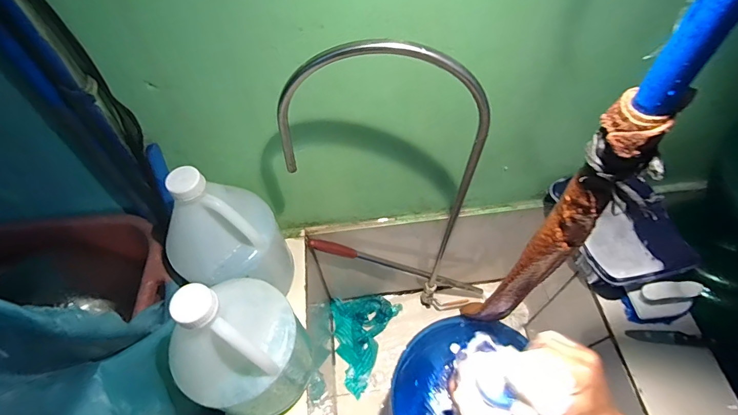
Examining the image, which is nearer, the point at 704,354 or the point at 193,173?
the point at 193,173

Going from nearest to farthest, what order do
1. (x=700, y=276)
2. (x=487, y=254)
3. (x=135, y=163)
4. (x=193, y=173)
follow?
(x=193, y=173) → (x=135, y=163) → (x=700, y=276) → (x=487, y=254)

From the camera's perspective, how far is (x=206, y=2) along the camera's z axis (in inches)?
15.40

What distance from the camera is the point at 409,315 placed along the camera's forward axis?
103.2 centimetres

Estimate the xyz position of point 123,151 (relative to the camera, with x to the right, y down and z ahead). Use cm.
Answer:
(-32.5, -7.4, 51.5)

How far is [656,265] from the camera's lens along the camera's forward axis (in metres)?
0.663

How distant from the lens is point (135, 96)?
46.1 cm

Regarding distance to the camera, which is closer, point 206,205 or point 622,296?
point 206,205

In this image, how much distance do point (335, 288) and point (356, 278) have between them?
61 mm

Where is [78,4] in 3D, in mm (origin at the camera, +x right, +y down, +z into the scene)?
(-274, -191, 367)

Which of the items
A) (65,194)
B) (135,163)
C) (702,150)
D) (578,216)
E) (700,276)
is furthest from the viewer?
(702,150)

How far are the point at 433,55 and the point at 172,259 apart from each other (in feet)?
1.379

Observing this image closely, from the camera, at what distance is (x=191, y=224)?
1.586 ft

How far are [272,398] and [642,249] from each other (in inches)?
26.16

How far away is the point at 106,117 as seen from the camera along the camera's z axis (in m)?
0.464

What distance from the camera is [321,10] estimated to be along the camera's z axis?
1.315ft

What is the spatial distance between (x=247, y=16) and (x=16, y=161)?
16.64 inches

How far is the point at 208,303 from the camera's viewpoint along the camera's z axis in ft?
1.222

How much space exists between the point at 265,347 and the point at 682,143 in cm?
88.6

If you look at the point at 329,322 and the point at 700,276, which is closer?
the point at 700,276

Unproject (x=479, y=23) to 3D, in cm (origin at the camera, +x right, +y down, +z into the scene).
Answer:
(12.7, -21.1, 44.4)

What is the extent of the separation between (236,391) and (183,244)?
19.2cm

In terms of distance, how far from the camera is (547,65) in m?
0.502
